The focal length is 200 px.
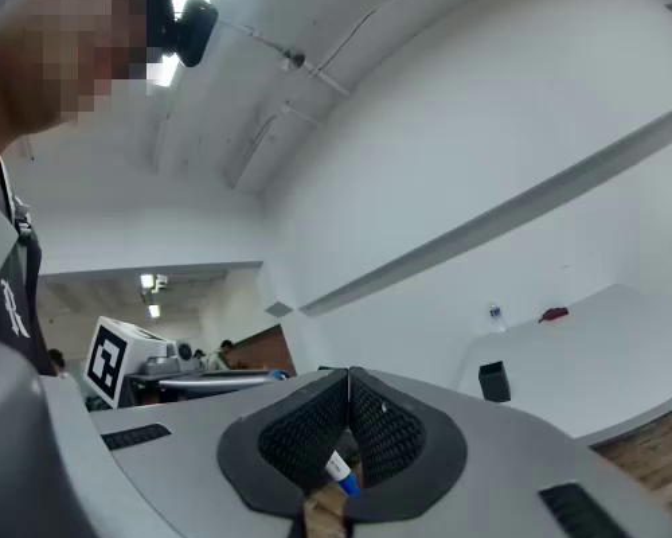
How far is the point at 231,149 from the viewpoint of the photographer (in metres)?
1.819

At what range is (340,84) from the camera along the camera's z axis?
4.441 feet

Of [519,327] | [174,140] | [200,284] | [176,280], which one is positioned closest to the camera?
[519,327]

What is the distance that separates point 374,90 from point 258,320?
295.0 centimetres

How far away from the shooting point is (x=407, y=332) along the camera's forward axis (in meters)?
1.405

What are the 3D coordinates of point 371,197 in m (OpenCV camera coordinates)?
(0.249, -0.507, 1.370)

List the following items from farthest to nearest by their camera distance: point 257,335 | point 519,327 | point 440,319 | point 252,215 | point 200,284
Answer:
point 200,284
point 257,335
point 252,215
point 440,319
point 519,327

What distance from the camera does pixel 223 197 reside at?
2.010 meters

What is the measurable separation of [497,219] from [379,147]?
2.999ft

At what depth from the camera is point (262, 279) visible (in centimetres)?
212.5

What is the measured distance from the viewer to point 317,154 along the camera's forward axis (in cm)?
168.9

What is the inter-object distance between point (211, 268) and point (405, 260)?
5.751ft

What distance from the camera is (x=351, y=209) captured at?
58.71 inches

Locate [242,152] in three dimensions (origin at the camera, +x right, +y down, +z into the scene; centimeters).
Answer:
(-97.9, -120.9, 185.1)

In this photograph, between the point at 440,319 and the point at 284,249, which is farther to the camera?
the point at 284,249

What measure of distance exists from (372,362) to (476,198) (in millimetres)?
1443

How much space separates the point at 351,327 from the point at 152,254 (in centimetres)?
184.1

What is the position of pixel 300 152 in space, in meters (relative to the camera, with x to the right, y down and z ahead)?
(-0.358, -1.152, 1.843)

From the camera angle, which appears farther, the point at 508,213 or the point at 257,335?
the point at 257,335

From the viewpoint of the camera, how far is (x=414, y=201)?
1.173 m

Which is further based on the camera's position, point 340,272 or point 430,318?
point 340,272

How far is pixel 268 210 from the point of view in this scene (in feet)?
7.412

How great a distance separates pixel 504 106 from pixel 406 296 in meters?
1.356
